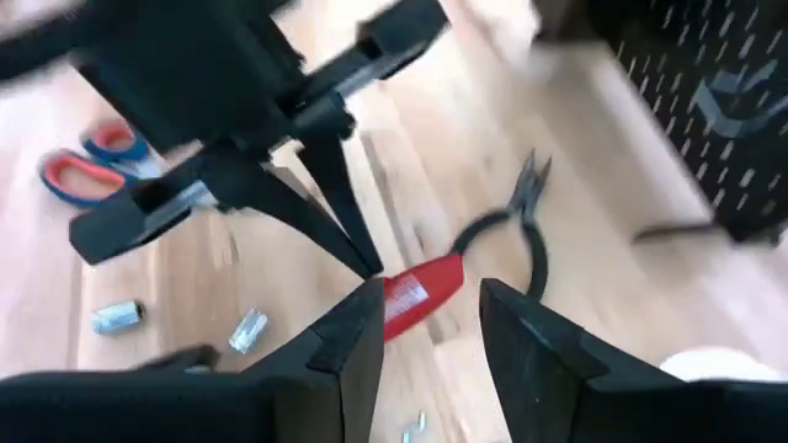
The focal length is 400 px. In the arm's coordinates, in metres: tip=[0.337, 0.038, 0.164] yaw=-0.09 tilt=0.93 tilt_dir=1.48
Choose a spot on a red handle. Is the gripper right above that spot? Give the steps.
Red handle: pixel (420, 289)
Where the gripper would land: (411, 397)
Offset right in the picture ≈ 0.000 m
Offset up in the picture ≈ 0.028 m
Picture right, in the arm's axes = (cos(yaw), sin(yaw)) = (cos(-0.09), sin(-0.09)) = (0.996, -0.090)
Picture up, in the arm's axes = (-sin(yaw), cos(yaw)) = (0.090, 0.996)
Move = offset right × picture right + offset up × picture up = 0.000 × (0.996, -0.090) + 0.028 × (0.090, 0.996) = (0.003, 0.028) m
Goal = tip + move = (0.337, 0.038) + (0.003, 0.028) = (0.340, 0.066) m
Distance to move = √(0.003² + 0.028²) = 0.028 m
Lined up (within 0.02 m)? 0.028 ≥ 0.02, so no
